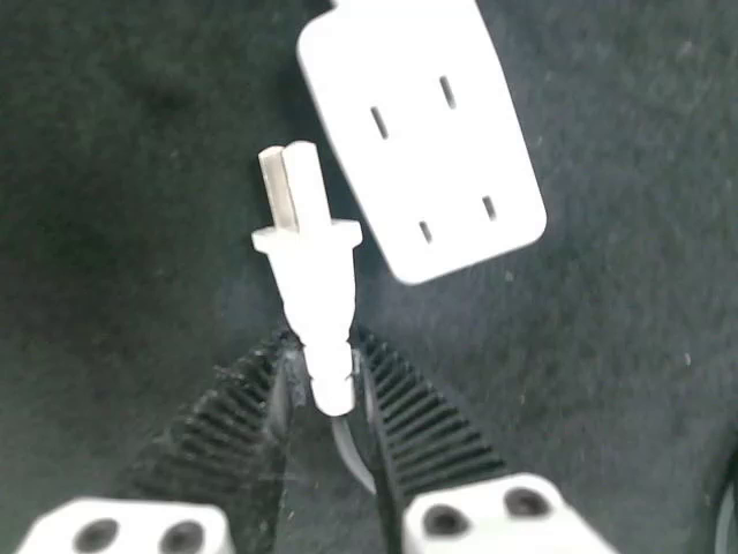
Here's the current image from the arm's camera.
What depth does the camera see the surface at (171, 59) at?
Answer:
99 mm from the camera.
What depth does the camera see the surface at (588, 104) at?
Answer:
103 mm from the camera.
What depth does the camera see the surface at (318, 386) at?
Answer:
118 mm from the camera.
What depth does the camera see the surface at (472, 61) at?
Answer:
84 mm from the camera.
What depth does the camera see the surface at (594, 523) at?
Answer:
160 mm from the camera.
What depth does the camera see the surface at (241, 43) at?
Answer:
98 mm from the camera.
